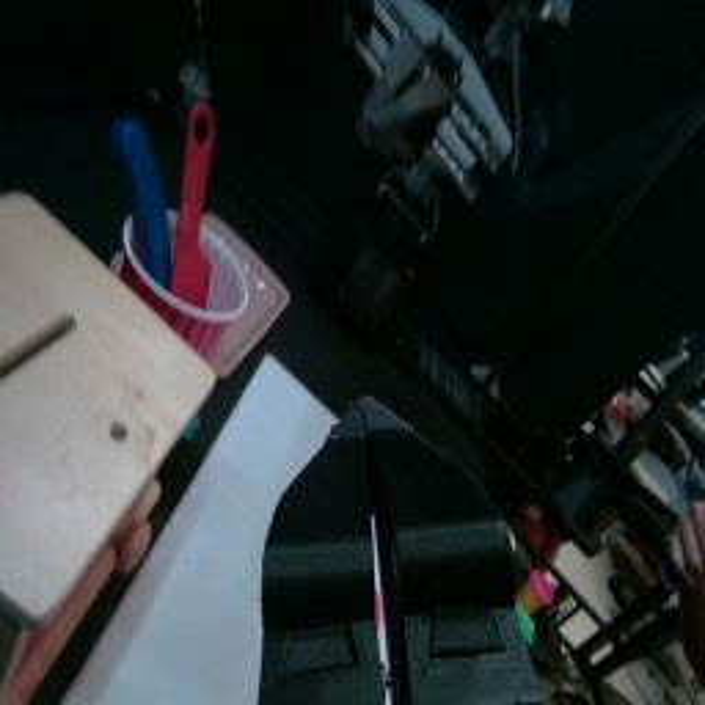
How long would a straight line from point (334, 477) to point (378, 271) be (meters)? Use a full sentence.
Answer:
The distance separating point (334, 477) and point (378, 271) is roughly 0.460m.
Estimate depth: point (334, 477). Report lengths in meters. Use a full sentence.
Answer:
In this image, the depth of point (334, 477) is roughly 0.094m.
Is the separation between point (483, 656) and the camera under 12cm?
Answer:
Yes
